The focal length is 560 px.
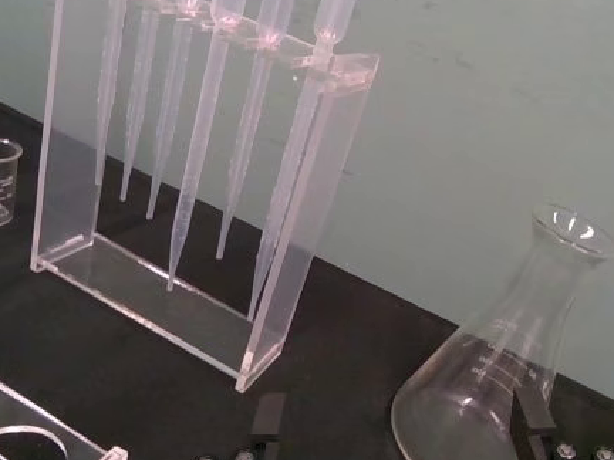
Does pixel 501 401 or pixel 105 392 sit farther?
pixel 105 392

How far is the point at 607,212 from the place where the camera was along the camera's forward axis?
58.2 centimetres

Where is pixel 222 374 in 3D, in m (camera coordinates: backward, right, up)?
(-0.320, -0.046, -0.080)

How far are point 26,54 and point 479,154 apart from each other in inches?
27.26

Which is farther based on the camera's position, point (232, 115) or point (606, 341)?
point (232, 115)

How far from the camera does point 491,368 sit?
0.260 meters

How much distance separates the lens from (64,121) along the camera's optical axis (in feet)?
1.040

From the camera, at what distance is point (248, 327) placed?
1.165 ft

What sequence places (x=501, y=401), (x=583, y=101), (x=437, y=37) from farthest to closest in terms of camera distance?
(x=437, y=37) → (x=583, y=101) → (x=501, y=401)

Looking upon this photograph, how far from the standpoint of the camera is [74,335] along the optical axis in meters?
0.318

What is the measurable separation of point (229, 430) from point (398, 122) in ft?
1.508

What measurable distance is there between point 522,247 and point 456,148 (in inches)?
5.51

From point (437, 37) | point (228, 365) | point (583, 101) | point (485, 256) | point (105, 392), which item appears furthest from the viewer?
point (485, 256)

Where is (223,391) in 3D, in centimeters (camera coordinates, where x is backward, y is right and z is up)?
(-31.0, -4.4, -8.7)

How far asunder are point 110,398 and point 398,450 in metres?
0.151

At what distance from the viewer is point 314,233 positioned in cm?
29.9

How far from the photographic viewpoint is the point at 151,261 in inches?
15.48

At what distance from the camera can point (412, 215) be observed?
0.687 meters

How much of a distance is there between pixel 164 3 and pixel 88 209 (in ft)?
0.506

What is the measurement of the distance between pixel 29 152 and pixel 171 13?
271 mm

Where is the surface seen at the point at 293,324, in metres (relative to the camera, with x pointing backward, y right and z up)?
(-0.374, -0.008, -0.062)

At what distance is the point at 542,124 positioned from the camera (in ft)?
1.919

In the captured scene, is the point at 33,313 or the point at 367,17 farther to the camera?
the point at 367,17
